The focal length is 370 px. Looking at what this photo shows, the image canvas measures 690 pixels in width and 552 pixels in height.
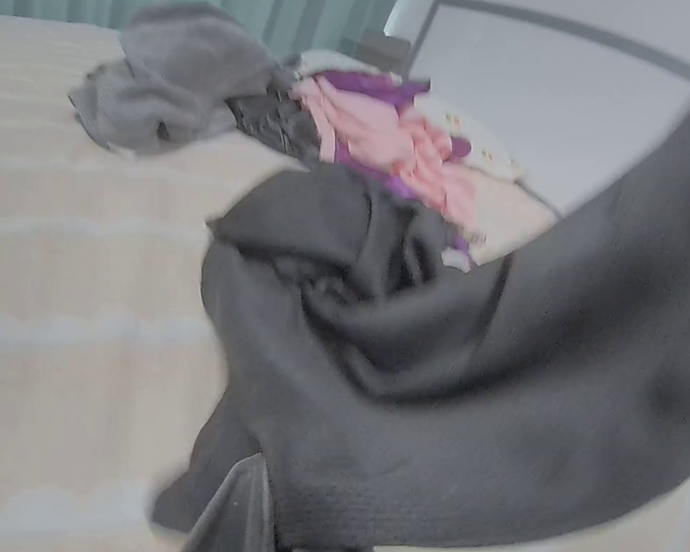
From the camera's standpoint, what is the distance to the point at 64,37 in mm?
534

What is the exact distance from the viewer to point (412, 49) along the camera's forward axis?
49.24 inches

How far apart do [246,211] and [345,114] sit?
279mm

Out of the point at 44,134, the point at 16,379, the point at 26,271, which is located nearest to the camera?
the point at 16,379

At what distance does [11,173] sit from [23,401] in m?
0.174

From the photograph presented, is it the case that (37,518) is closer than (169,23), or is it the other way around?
(37,518)

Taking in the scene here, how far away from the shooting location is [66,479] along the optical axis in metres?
0.087

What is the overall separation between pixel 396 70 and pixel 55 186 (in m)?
1.434

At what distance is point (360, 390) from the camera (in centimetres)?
15.3

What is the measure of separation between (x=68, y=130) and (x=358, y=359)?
301 millimetres

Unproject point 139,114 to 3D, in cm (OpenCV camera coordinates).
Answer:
(-15.4, -12.6, 23.8)

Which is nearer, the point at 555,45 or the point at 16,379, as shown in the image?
the point at 16,379

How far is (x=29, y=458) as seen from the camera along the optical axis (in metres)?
0.084

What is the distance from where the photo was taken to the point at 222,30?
12.34 inches

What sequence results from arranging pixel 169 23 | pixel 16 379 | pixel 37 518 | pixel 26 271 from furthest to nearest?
pixel 169 23
pixel 26 271
pixel 16 379
pixel 37 518

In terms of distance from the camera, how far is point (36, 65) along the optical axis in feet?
1.131

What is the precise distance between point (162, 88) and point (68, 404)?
0.252m

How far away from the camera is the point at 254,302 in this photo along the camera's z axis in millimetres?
164

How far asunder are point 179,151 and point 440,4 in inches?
51.41

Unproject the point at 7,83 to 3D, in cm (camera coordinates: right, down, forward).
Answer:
(-36.5, -22.1, 27.1)

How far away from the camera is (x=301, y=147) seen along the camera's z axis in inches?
16.03

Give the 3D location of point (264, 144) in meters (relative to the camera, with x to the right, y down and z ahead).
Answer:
(-0.088, -0.151, 0.397)

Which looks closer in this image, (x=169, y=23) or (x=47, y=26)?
(x=169, y=23)
